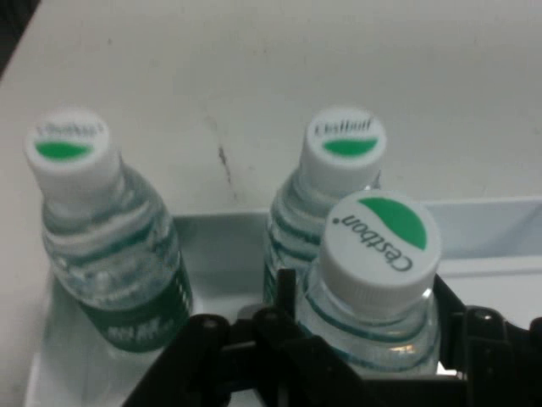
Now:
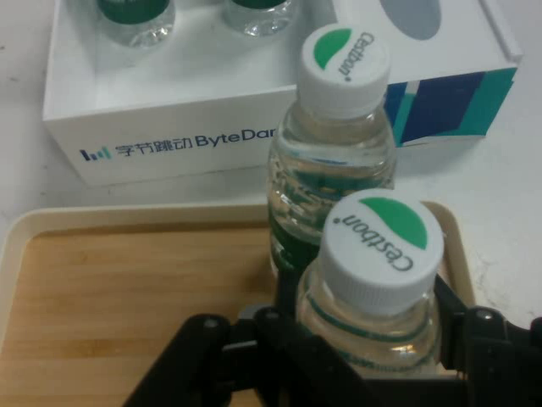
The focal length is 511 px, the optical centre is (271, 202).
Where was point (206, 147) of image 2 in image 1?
out of view
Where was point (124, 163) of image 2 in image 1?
out of view
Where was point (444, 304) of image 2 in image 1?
on the gripper
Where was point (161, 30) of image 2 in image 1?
hidden
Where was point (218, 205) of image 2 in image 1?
out of view
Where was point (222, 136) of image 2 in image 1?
out of view
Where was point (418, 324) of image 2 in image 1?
moved
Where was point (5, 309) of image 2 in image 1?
out of view
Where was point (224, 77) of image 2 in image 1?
out of view
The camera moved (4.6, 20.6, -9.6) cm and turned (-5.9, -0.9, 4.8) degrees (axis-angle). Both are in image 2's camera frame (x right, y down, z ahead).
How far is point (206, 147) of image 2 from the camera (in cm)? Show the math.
Same point in image 1: out of view, so can't triangulate
Depth by eye ≈ 34.7 cm
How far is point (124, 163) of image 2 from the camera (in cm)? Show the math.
Same point in image 1: out of view, so can't triangulate
Depth by eye ≈ 35.2 cm
